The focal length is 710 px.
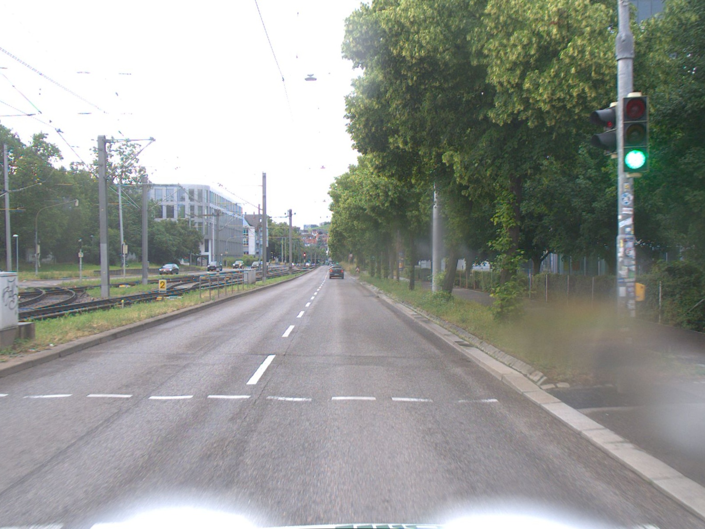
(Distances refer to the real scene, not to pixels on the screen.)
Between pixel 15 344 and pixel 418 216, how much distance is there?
83.2ft

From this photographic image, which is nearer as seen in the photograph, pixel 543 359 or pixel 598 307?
pixel 543 359

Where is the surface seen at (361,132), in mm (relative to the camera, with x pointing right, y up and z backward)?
(235, 3097, -17479)

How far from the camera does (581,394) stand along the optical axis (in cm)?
822

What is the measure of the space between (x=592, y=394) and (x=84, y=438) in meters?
5.49

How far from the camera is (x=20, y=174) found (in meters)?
79.0

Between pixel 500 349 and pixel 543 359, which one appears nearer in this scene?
pixel 543 359

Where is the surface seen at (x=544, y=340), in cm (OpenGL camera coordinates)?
(364, -138, -1348)

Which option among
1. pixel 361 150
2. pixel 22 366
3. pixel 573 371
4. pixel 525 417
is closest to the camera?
pixel 525 417

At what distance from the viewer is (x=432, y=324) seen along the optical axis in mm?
17660

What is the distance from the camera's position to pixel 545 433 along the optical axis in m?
6.57

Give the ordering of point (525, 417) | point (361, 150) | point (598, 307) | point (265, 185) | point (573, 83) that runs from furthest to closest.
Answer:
point (265, 185), point (598, 307), point (361, 150), point (573, 83), point (525, 417)

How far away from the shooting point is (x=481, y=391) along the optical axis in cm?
885

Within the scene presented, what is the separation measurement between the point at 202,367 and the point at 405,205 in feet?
92.9

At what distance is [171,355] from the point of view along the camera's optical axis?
11800 mm

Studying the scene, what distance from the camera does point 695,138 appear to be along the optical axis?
599 inches

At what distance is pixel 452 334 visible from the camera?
15.1 meters

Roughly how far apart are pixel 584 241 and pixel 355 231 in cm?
4074

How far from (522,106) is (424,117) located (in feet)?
23.9

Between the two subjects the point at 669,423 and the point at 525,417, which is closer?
the point at 669,423

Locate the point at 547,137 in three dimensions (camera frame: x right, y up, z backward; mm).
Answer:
(4185, 2587, -15204)

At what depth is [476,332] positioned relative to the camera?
572 inches

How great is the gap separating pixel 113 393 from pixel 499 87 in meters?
8.80
